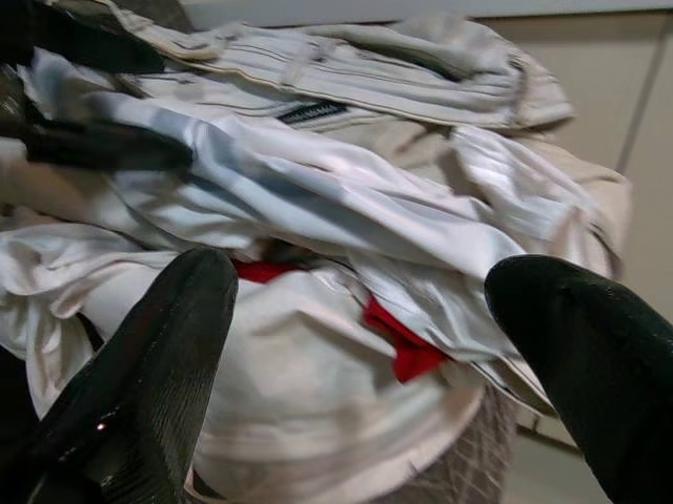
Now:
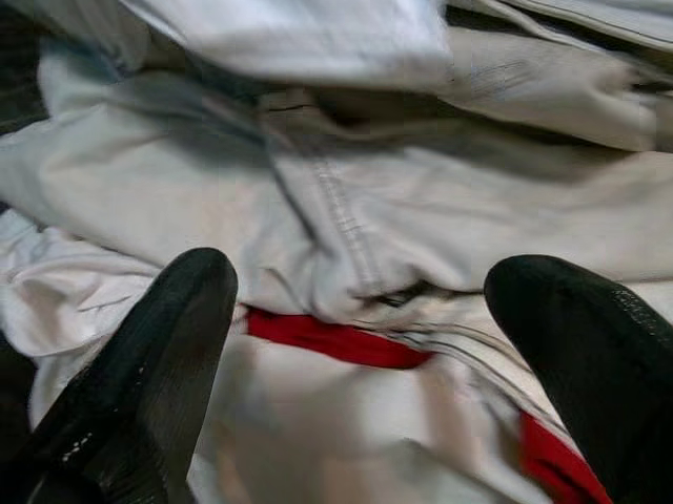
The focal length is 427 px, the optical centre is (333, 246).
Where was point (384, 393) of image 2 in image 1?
[280, 289]
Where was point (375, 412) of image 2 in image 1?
[275, 301]
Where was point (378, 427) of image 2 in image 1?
[277, 311]
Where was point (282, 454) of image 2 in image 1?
hidden
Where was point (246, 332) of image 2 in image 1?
hidden
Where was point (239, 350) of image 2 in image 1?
hidden
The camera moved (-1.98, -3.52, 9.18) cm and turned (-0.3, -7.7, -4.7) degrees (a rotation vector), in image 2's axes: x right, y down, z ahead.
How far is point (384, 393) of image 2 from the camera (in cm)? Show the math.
In image 1: (280, 289)
Lens distortion: small
With the camera's turn undone = (280, 289) rotated by (0.3, 7.7, 4.7) degrees = (334, 284)
Disparity in y = 284 - 393 = -109 px
Pixels from centre = 284 - 246 = 38 px
Depth = (focal length × move down - pixels from centre × move ahead) / disparity = (427 × (-3.52) - 38 × 9.18) / (-109) = (-1503.04 - 348.84) / (-109) = -1851.88 / (-109) = 17.0 cm
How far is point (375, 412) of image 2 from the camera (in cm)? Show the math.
In image 1: (275, 301)
Lens distortion: small
With the camera's turn undone = (275, 301) rotated by (0.3, 7.7, 4.7) degrees = (329, 296)
Disparity in y = 296 - 412 = -116 px
Pixels from centre = 296 - 246 = 50 px
Depth = (focal length × move down - pixels from centre × move ahead) / disparity = (427 × (-3.52) - 50 × 9.18) / (-116) = (-1503.04 - 459) / (-116) = -1962.04 / (-116) = 16.9 cm
